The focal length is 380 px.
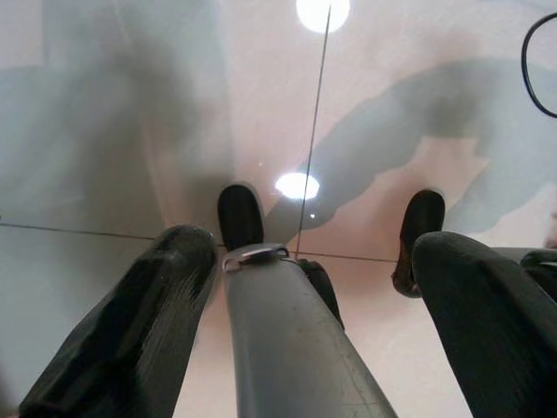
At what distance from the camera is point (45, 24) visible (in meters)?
0.565

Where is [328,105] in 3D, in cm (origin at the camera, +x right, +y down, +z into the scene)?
(8.1, -16.7, 61.8)

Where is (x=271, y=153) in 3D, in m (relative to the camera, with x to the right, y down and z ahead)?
(-0.010, -0.091, 0.630)

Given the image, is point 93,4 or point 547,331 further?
point 93,4

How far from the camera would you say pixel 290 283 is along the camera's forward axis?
24.4 cm

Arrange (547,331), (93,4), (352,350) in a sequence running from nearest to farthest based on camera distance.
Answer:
(547,331) < (352,350) < (93,4)

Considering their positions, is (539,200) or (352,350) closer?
(352,350)

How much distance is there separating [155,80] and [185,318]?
0.578 meters

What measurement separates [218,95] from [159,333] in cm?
57.3

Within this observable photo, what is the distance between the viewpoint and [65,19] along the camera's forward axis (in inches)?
22.25

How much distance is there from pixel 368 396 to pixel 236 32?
567 mm

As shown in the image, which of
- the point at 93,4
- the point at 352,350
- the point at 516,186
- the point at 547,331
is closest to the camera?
the point at 547,331

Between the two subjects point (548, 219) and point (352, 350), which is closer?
point (352, 350)

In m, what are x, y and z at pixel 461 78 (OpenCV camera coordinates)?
(0.304, -0.217, 0.625)

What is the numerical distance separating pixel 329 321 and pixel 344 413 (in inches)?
2.52

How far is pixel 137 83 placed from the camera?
588mm

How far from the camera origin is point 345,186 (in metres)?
0.652

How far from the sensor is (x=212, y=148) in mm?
622

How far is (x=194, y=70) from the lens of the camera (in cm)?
58.9

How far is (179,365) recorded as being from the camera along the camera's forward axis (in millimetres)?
82

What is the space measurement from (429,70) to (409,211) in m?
0.239

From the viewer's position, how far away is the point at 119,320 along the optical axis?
0.204 feet

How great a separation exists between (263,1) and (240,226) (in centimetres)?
35.4
